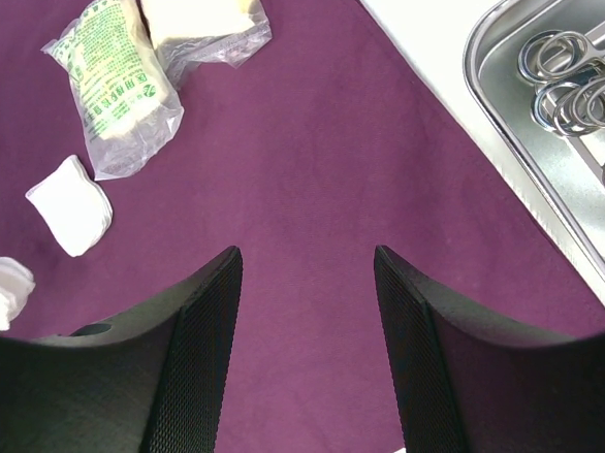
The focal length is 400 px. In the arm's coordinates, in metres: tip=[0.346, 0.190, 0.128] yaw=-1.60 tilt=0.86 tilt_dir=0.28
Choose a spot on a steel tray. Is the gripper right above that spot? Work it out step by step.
Steel tray: pixel (480, 51)
Going straight down, the gripper lands at: (365, 226)
Gap right in the image ~ 0.063 m
Gap up in the image ~ 0.094 m
Image right, in the arm's axes = (cos(yaw), sin(yaw)) = (cos(-1.60), sin(-1.60)) = (-0.029, -1.000)
Image up, in the arm's axes = (-sin(yaw), cos(yaw)) = (1.000, -0.029)
Move = gap right * image right + gap up * image up = 0.063 * (-0.029, -1.000) + 0.094 * (1.000, -0.029) = (0.092, -0.066) m
Target = tip + move = (0.346, 0.190) + (0.092, -0.066) = (0.438, 0.124) m
Length of the move = sqrt(0.092**2 + (-0.066)**2) = 0.113 m
Lined up (within 0.02 m)? 0.113 >= 0.02, so no
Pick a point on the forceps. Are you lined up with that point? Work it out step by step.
Forceps: pixel (583, 93)
Going straight down, the gripper lands at: (365, 226)
Gap right in the image ~ 0.113 m
Gap up in the image ~ 0.072 m
Image right, in the arm's axes = (cos(yaw), sin(yaw)) = (cos(-1.60), sin(-1.60)) = (-0.029, -1.000)
Image up, in the arm's axes = (-sin(yaw), cos(yaw)) = (1.000, -0.029)
Move = gap right * image right + gap up * image up = 0.113 * (-0.029, -1.000) + 0.072 * (1.000, -0.029) = (0.069, -0.115) m
Target = tip + move = (0.346, 0.190) + (0.069, -0.115) = (0.415, 0.075) m
Length of the move = sqrt(0.069**2 + (-0.115)**2) = 0.134 m
Lined up (within 0.02 m)? 0.134 >= 0.02, so no
